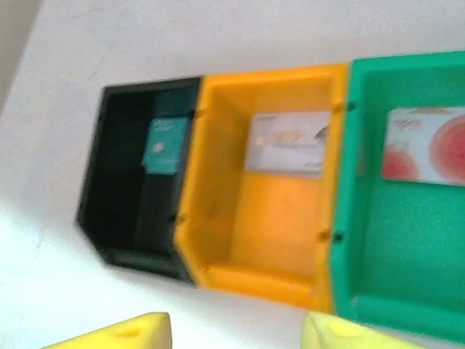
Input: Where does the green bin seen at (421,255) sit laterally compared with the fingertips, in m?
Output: 0.140 meters to the right.
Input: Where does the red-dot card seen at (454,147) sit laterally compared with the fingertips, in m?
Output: 0.162 meters to the right.
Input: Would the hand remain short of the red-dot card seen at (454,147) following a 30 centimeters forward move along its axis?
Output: No.
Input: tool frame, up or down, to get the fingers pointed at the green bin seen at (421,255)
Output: Down.
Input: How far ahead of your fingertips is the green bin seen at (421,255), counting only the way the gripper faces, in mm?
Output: 160 millimeters.
